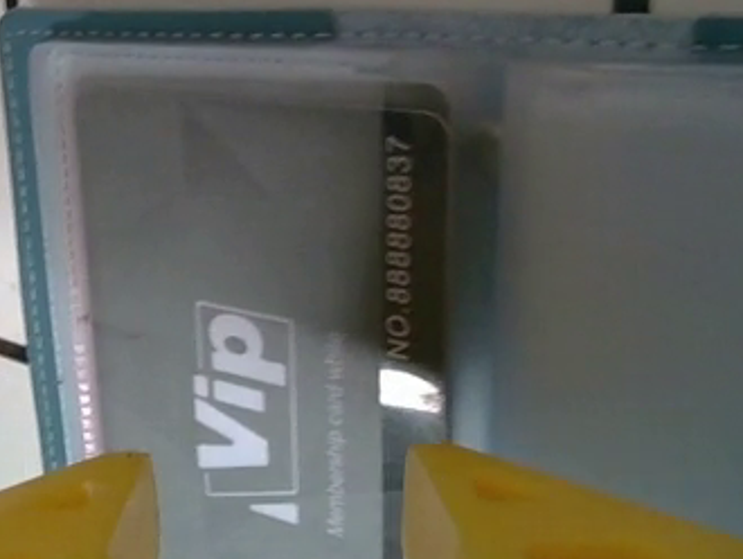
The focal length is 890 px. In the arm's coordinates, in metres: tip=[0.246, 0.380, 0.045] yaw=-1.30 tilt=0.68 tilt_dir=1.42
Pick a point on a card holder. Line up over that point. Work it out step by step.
Card holder: at (654, 258)
Going straight down, the gripper lands at: (375, 418)
Error right in the picture: about 0.031 m
Error up in the picture: about 0.026 m
Picture right, in the arm's axes = (cos(yaw), sin(yaw)) = (cos(-1.30), sin(-1.30)) = (0.267, -0.964)
Picture up, in the arm's axes = (-sin(yaw), cos(yaw)) = (0.964, 0.267)
Move = error right * picture right + error up * picture up = 0.031 * (0.267, -0.964) + 0.026 * (0.964, 0.267) = (0.033, -0.023) m
New position = tip + move = (0.246, 0.380) + (0.033, -0.023) = (0.279, 0.357) m
Length of the move = sqrt(0.033^2 + (-0.023)^2) = 0.040 m
Lined up before the move (within 0.02 m)? 0.040 >= 0.02, so no
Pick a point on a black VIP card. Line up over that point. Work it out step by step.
Black VIP card: at (264, 224)
Going straight down, the gripper lands at: (375, 418)
Error right in the picture: about -0.014 m
Error up in the picture: about 0.023 m
Picture right, in the arm's axes = (cos(yaw), sin(yaw)) = (cos(-1.30), sin(-1.30)) = (0.267, -0.964)
Picture up, in the arm's axes = (-sin(yaw), cos(yaw)) = (0.964, 0.267)
Move = error right * picture right + error up * picture up = -0.014 * (0.267, -0.964) + 0.023 * (0.964, 0.267) = (0.018, 0.020) m
New position = tip + move = (0.246, 0.380) + (0.018, 0.020) = (0.264, 0.400) m
Length of the move = sqrt(0.018^2 + 0.020^2) = 0.027 m
Lined up before the move (within 0.02 m)? 0.027 >= 0.02, so no
